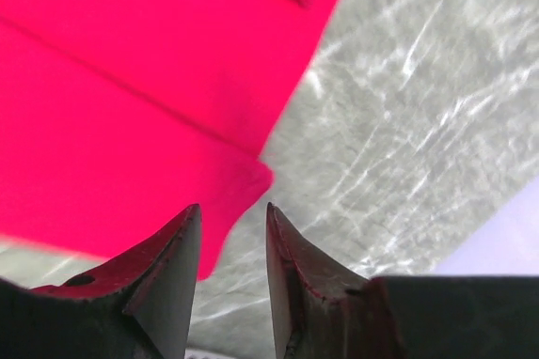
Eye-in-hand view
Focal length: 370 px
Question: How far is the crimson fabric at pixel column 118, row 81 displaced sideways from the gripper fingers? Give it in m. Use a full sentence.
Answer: The TCP must translate sideways to align with the crimson fabric at pixel column 118, row 81, by 0.053 meters to the left.

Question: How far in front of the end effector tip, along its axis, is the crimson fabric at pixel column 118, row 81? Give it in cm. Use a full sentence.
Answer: The approach-axis offset between the TCP and the crimson fabric at pixel column 118, row 81 is 5.6 centimeters.

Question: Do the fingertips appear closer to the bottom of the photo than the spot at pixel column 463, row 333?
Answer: No.

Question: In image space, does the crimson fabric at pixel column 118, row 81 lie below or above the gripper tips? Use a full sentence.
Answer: The crimson fabric at pixel column 118, row 81 appears above the gripper tips in the photo.

